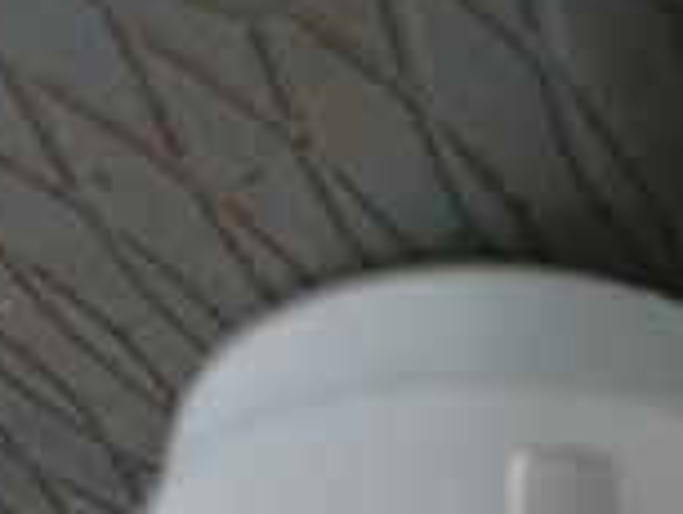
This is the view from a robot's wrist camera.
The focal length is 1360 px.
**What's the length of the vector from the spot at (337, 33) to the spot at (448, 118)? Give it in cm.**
1.0 cm

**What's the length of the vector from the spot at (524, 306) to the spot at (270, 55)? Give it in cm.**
2.8 cm

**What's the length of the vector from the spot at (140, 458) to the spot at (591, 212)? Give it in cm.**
5.7 cm

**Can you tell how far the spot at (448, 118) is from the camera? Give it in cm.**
Depth: 9.9 cm.

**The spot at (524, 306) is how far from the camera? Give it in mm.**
It's roughly 108 mm from the lens.

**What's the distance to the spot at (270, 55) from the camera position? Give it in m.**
I'd estimate 0.097 m.

